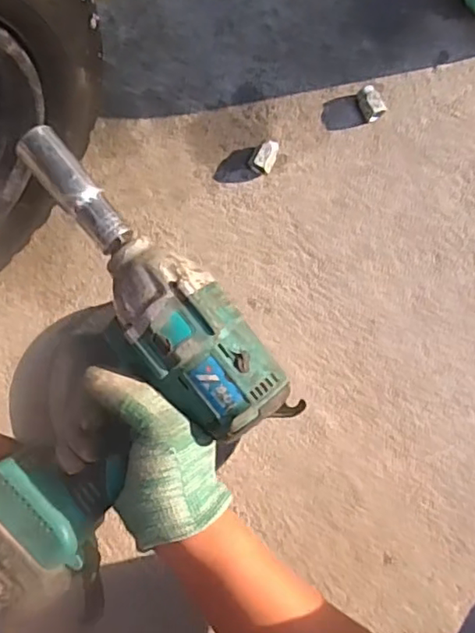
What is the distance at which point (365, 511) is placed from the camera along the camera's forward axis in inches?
21.34

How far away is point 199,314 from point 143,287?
0.04 metres

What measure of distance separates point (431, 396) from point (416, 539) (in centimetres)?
14.0

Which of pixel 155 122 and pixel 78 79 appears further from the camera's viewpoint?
pixel 155 122

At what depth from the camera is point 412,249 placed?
0.56 meters

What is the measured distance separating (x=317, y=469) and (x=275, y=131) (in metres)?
0.32

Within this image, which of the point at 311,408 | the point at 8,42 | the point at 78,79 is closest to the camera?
the point at 8,42

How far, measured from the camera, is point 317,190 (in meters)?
0.57

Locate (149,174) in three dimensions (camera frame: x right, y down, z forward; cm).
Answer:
(-8.2, -13.2, 56.4)

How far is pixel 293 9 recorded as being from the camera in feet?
1.89

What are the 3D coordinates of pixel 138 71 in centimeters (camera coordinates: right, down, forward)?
(-9.2, -22.6, 57.2)

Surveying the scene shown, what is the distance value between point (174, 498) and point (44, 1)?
27.4 cm

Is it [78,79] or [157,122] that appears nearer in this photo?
[78,79]

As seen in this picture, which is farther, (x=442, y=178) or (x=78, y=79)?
(x=442, y=178)

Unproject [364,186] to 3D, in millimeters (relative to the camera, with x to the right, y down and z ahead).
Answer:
(121, -122, 568)

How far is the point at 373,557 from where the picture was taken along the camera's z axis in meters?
0.54

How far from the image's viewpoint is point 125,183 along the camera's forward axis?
56.3cm

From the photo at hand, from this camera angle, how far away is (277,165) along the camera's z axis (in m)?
0.57

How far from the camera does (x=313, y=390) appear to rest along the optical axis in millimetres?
553

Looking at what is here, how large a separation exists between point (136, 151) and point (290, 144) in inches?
5.67

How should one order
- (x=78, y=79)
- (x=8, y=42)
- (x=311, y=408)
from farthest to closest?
1. (x=311, y=408)
2. (x=78, y=79)
3. (x=8, y=42)

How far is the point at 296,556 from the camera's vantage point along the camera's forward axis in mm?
530

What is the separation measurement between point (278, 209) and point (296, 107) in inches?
3.77
